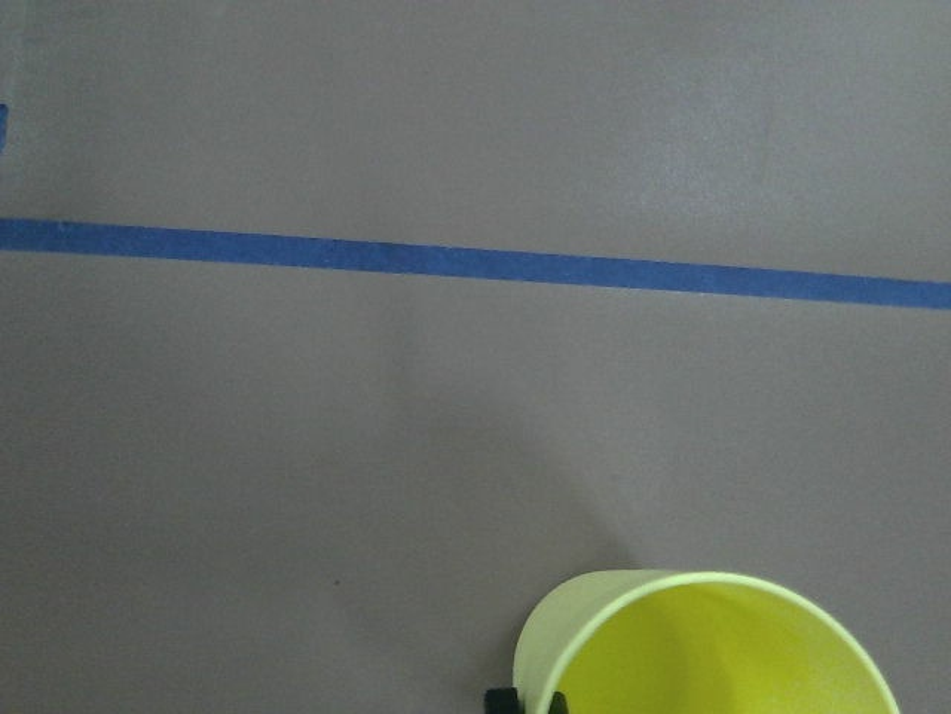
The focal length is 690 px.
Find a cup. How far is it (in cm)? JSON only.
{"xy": [705, 647], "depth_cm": 20.9}
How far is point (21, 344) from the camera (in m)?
0.208
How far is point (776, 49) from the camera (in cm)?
25.5
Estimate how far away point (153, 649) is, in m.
0.199
